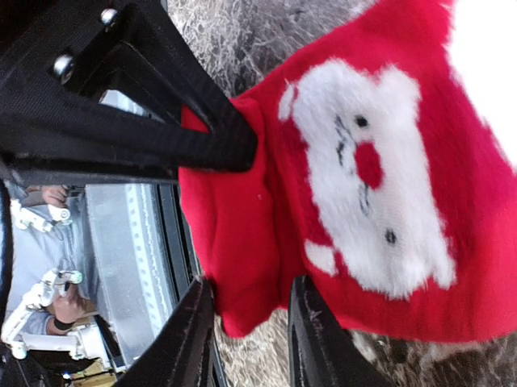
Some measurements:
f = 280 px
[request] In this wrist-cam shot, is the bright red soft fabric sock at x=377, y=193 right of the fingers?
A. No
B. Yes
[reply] B. Yes
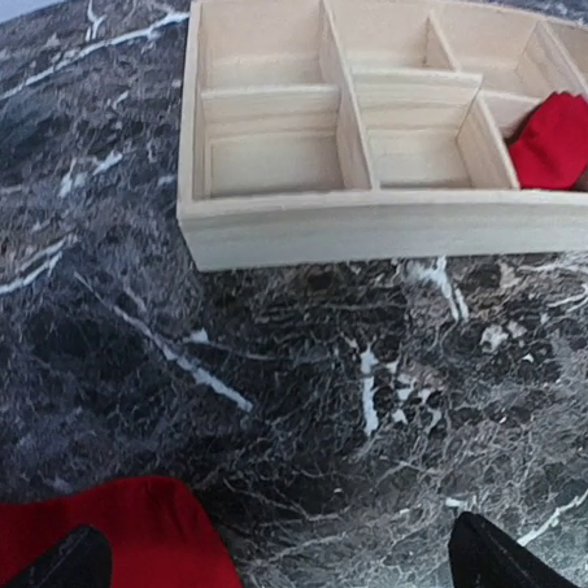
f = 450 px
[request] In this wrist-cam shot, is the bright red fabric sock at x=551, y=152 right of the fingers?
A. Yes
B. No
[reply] A. Yes
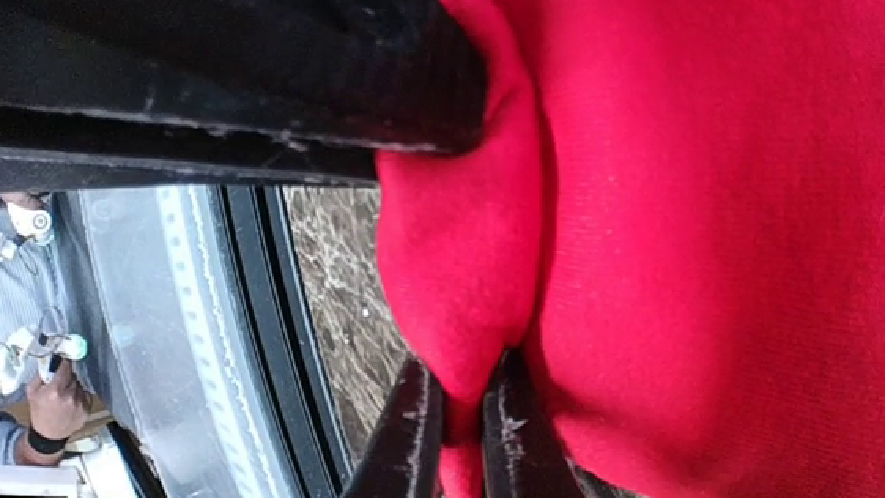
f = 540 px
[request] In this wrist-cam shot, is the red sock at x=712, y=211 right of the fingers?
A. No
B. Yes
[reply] B. Yes
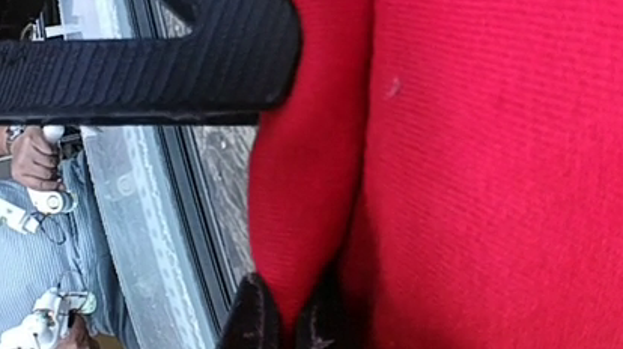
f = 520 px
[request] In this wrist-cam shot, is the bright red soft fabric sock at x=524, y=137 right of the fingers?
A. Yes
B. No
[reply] A. Yes
